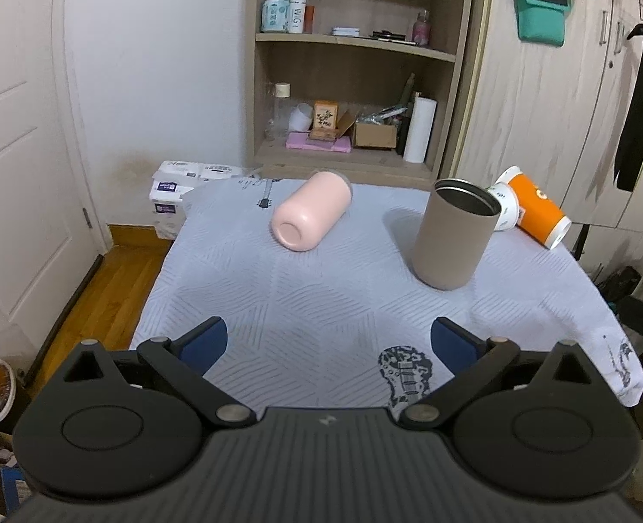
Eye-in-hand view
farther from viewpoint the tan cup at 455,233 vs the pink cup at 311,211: pink cup
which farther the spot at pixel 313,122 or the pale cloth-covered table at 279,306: spot at pixel 313,122
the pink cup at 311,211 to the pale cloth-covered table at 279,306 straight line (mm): 109
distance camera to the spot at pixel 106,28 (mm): 744
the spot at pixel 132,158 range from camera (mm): 1115
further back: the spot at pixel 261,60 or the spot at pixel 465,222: spot at pixel 261,60
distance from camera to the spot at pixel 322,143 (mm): 831
